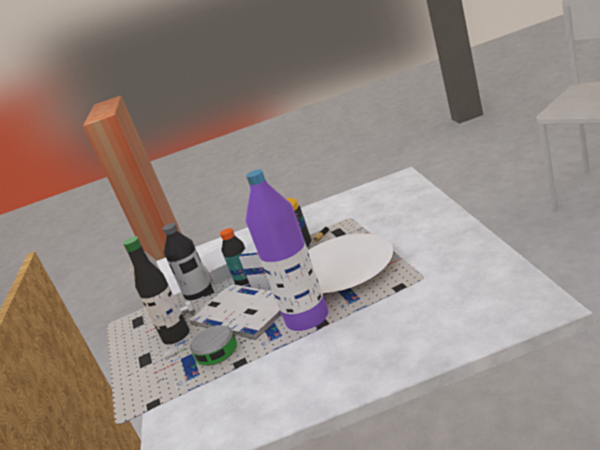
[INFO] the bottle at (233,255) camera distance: 139 cm
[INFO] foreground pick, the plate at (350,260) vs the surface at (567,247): the plate at (350,260)
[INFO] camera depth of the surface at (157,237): 288 cm
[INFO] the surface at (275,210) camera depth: 110 cm
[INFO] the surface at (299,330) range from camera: 119 cm
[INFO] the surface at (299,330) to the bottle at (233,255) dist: 28 cm
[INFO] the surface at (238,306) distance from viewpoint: 132 cm
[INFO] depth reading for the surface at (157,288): 124 cm
